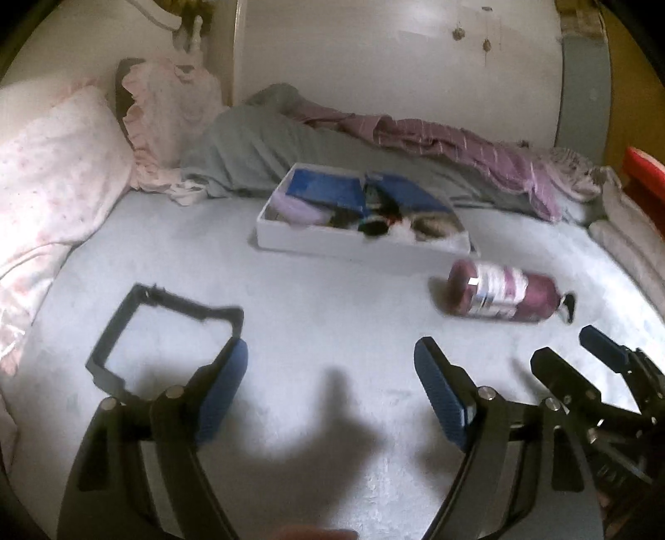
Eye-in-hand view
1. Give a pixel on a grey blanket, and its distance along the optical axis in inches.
(x=249, y=153), 15.5 inches
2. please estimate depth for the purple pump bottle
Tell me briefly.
Estimated at 8.1 inches.
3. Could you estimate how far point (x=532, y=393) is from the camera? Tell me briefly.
Roughly 6.1 inches.
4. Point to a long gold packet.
I can't find the long gold packet in this picture.
